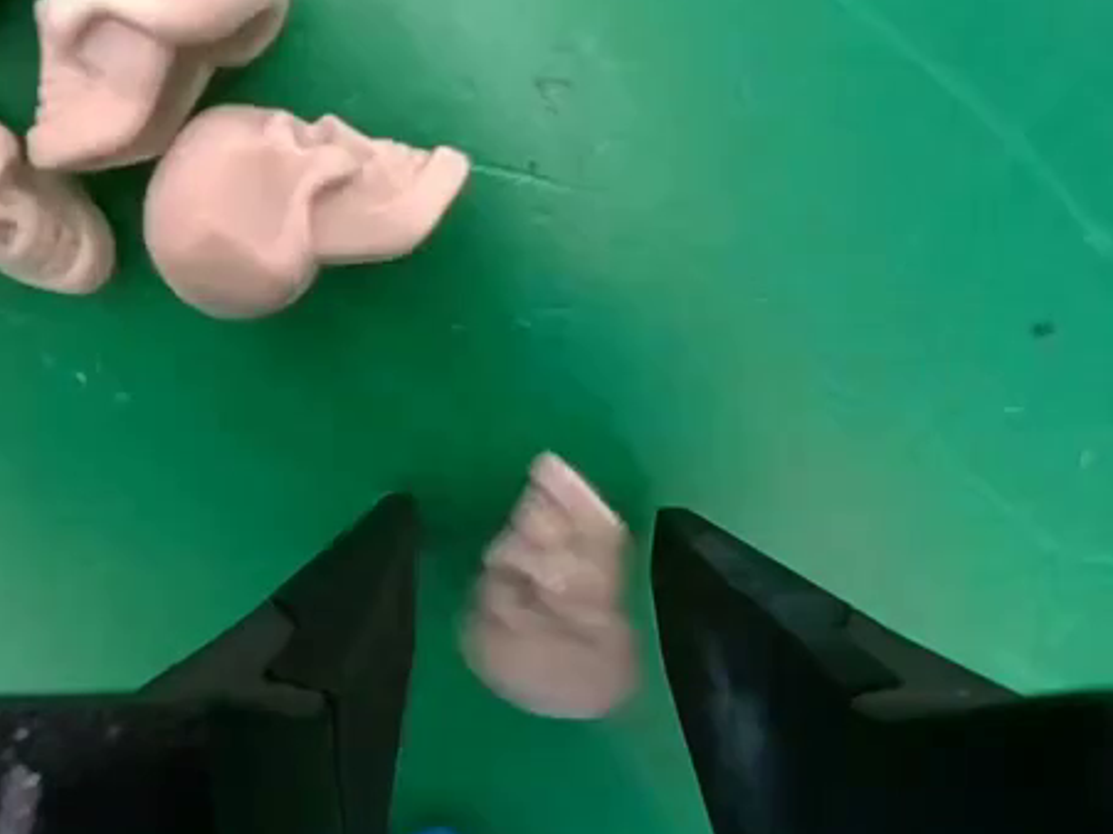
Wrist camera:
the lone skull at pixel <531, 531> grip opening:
2.0 cm
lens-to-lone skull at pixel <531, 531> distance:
10.6 cm
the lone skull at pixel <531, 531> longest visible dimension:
3.6 cm
